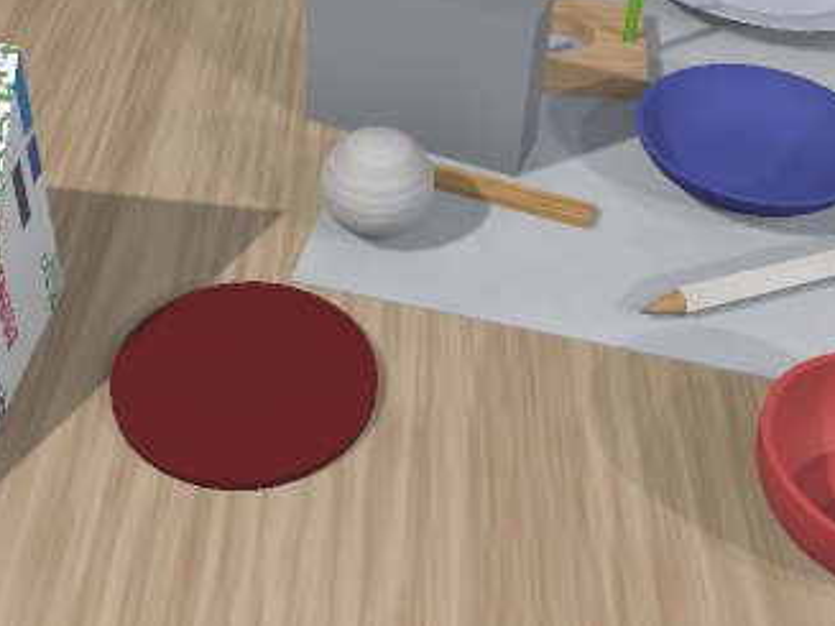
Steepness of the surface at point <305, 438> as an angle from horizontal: 0°
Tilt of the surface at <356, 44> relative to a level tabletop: 90°
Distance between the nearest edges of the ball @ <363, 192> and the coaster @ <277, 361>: 2.9cm
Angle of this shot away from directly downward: 45°
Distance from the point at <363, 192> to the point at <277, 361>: 7.0cm
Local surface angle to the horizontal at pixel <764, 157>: 0°
